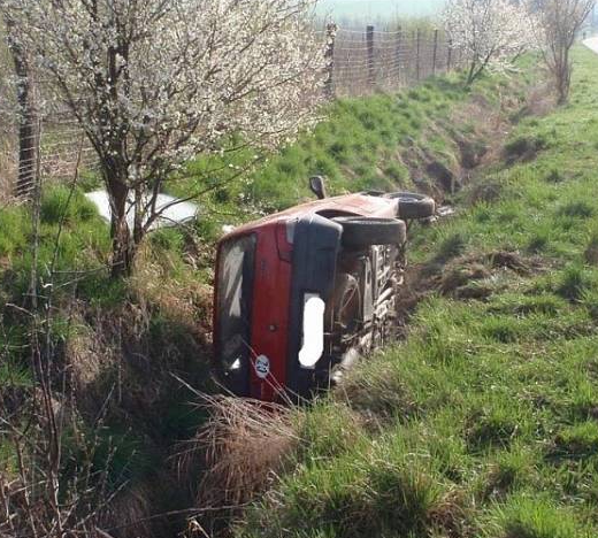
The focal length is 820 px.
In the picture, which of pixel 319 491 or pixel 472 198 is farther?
pixel 472 198

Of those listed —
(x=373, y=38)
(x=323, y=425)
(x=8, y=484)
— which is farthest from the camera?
(x=373, y=38)

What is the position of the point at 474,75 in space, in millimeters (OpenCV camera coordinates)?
(5934, -6559, 27651)

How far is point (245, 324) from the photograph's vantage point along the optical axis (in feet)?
19.0

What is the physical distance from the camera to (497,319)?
6574mm

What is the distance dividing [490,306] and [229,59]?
3.01 meters

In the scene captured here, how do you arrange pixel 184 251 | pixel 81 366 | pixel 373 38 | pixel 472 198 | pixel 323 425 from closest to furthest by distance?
1. pixel 323 425
2. pixel 81 366
3. pixel 184 251
4. pixel 472 198
5. pixel 373 38

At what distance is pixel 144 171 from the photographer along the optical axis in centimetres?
698

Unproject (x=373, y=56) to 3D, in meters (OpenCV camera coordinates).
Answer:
(1.78, -5.09, 19.60)

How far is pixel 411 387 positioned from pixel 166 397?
86.9 inches

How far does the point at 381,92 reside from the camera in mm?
18351

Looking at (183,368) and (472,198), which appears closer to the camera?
(183,368)

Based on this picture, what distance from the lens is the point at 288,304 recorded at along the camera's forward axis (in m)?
5.55

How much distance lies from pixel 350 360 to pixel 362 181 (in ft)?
21.4

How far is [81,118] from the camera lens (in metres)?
6.29

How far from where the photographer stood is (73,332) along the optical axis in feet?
20.4

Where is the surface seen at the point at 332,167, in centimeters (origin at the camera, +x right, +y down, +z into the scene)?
(50, -149, 1203)

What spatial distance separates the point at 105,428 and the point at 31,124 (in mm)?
3018

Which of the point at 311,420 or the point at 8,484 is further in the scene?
the point at 311,420

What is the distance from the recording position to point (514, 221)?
9.56 metres

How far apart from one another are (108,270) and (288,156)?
4738 millimetres

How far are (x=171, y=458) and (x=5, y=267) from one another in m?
2.08

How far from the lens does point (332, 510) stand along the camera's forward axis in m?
4.12
